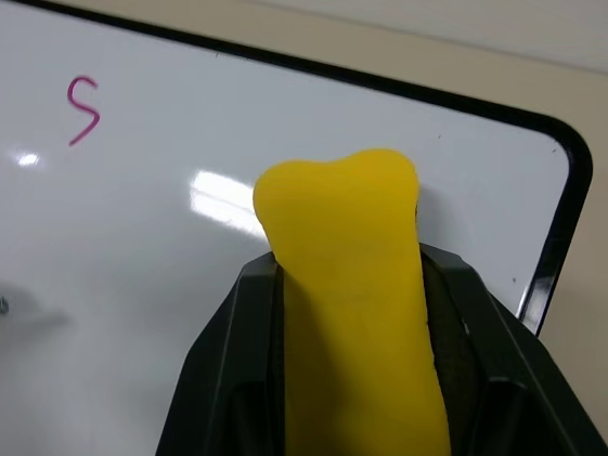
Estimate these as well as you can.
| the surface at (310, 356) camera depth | 8 cm. |
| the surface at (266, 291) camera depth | 8 cm. |
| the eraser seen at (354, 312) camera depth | 8 cm. |
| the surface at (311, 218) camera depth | 9 cm. |
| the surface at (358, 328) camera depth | 8 cm. |
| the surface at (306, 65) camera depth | 13 cm. |
